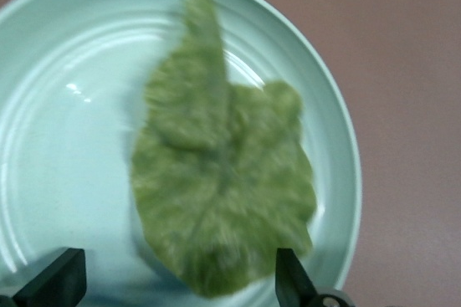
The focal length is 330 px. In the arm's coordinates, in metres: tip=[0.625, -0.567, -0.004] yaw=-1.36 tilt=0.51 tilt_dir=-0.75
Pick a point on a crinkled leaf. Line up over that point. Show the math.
Crinkled leaf: pixel (224, 193)
Going straight down, the gripper lands at: (181, 263)
Gap right in the picture ≈ 0.019 m
Gap up in the picture ≈ 0.034 m
Picture right, in the arm's axes = (cos(yaw), sin(yaw)) = (cos(-1.36), sin(-1.36)) = (0.209, -0.978)
Picture up, in the arm's axes = (-sin(yaw), cos(yaw)) = (0.978, 0.209)
Move = gap right × picture right + gap up × picture up = 0.019 × (0.209, -0.978) + 0.034 × (0.978, 0.209) = (0.037, -0.011) m
Goal = tip + move = (0.625, -0.567) + (0.037, -0.011) = (0.662, -0.578) m
Length of the move = √(0.037² + (-0.011)²) = 0.039 m
Lined up already (within 0.02 m)? 0.039 ≥ 0.02, so no
